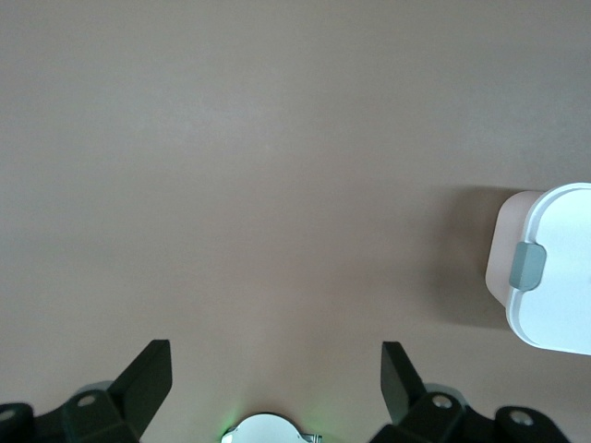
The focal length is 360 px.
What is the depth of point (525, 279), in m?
0.481
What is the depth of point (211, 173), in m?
0.637
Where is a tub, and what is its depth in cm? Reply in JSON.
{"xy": [555, 277], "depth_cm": 48.6}
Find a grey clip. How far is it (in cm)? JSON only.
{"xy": [528, 266], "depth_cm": 47.7}
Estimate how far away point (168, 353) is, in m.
0.150
